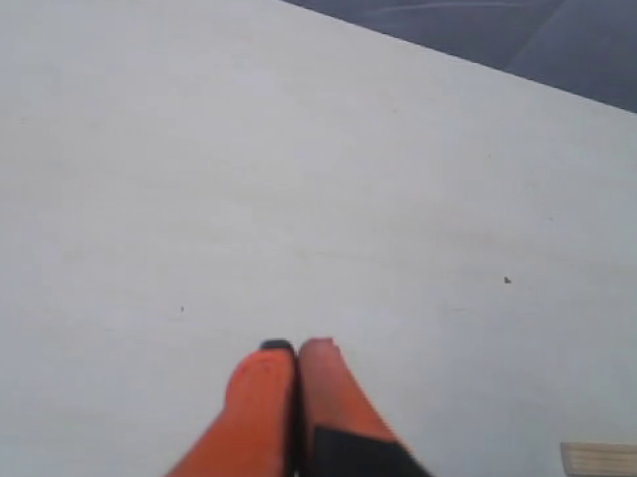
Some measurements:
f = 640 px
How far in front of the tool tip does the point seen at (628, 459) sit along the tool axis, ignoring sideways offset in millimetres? Around 222 millimetres.
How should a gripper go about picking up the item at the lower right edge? Move so that the whole item is in view first, then grasp it gently by its sides.
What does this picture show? Orange and black gripper fingers are over a mostly bare, pale surface, with a tan object at the lower right edge and a dark grey area at the upper right.
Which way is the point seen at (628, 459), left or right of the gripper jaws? Right.
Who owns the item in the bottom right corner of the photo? Can't tell from the photo.
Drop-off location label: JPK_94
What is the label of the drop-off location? JPK_94
